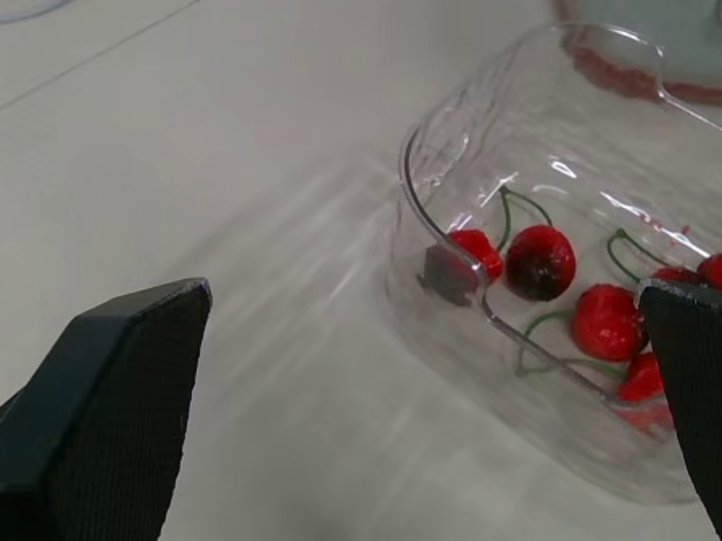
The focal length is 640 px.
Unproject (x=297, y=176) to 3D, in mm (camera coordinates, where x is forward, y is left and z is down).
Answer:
(303, 30, -45)

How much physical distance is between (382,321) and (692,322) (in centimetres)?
17.4

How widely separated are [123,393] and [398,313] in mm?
195

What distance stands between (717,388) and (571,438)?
0.17 metres

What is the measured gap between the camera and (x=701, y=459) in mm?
82

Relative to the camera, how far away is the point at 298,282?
0.873 ft

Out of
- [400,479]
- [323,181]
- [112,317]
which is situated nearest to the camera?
[112,317]

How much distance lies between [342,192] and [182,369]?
0.709ft

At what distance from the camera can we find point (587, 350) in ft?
0.86

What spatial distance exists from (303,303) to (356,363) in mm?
34

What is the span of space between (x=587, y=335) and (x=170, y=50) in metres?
0.27

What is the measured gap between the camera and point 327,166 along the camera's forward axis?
0.31m

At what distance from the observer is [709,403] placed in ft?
0.27

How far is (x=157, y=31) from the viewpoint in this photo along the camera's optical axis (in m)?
0.36

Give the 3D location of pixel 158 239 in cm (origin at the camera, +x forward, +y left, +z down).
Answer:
(27.1, 8.6, -1.3)

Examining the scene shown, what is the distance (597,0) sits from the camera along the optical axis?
338 mm

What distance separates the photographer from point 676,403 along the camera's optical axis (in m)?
0.09

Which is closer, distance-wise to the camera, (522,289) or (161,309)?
(161,309)

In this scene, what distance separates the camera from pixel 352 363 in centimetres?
24.8

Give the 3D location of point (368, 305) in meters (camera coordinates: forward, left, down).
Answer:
(0.261, -0.003, 0.014)

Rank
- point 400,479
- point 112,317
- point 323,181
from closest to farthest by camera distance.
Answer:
point 112,317 < point 400,479 < point 323,181

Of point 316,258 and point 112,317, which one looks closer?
point 112,317

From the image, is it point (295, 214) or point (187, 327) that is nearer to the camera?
point (187, 327)
